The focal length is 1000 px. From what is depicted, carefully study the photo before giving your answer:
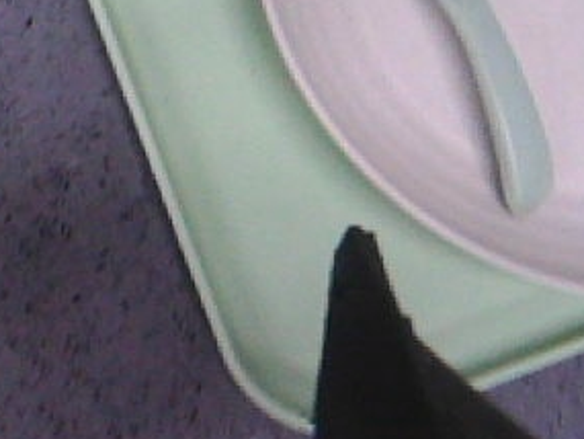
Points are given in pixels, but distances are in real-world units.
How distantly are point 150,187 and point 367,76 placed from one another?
0.076m

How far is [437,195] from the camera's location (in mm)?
305

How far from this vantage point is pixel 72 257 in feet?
0.941

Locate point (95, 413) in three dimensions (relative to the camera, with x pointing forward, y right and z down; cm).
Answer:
(28.2, -5.5, 5.4)

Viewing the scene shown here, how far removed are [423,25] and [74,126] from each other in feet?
0.375

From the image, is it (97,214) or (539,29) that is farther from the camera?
(539,29)

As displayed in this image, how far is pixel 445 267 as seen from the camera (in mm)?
312

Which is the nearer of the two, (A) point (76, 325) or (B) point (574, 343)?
(A) point (76, 325)

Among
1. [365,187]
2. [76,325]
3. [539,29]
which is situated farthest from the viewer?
[539,29]

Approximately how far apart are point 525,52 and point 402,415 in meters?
0.248

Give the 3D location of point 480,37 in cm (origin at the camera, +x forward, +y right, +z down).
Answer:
(31.3, 5.7, -5.5)

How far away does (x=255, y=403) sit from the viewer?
29.3cm

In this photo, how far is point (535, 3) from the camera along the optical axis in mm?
332

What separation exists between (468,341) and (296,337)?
5.1 cm

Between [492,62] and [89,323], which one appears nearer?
[89,323]

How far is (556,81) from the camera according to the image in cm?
32.9

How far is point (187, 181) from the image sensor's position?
293mm

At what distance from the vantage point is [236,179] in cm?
30.0

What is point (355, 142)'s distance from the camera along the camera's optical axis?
0.287m

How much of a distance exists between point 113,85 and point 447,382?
217 millimetres

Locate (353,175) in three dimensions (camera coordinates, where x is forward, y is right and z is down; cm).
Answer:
(30.8, 1.8, -1.3)

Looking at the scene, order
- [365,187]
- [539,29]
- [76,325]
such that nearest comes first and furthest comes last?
[76,325], [365,187], [539,29]

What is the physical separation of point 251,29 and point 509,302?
0.113 metres
